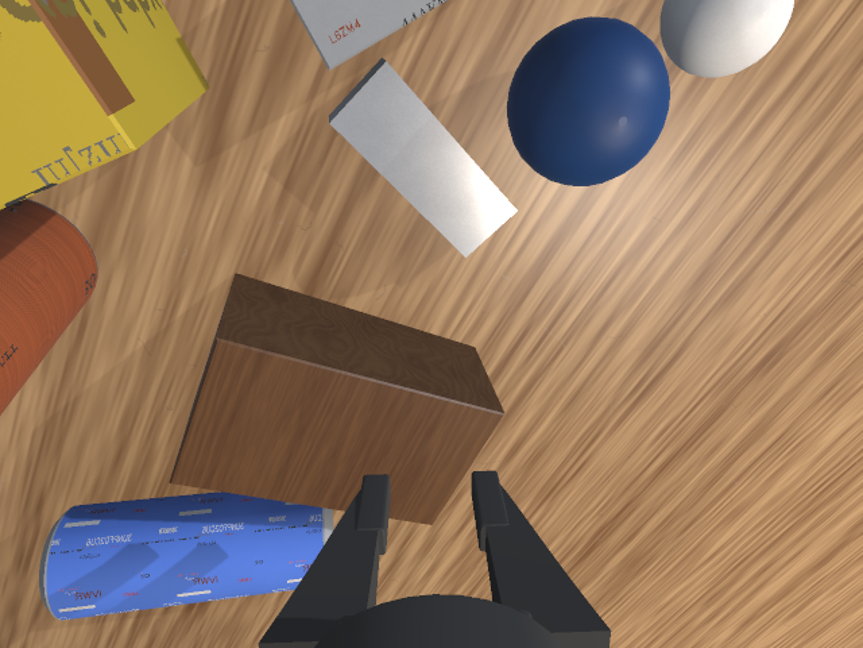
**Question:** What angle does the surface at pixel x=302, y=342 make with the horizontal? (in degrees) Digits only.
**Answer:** 90

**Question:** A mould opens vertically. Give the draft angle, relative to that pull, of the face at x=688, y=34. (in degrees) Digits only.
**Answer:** 24

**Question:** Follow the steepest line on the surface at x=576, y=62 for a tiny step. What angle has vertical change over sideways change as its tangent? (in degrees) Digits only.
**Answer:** 50

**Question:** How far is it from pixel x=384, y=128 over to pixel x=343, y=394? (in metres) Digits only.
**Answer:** 0.10

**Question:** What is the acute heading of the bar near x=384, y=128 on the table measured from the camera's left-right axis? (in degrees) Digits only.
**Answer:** 47

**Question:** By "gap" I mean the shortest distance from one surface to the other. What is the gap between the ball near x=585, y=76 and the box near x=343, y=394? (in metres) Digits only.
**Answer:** 0.09

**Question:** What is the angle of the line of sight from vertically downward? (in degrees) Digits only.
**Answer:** 33

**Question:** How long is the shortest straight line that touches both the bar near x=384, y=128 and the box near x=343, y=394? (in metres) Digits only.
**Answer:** 0.05

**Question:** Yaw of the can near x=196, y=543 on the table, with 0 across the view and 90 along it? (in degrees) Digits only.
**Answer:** 4

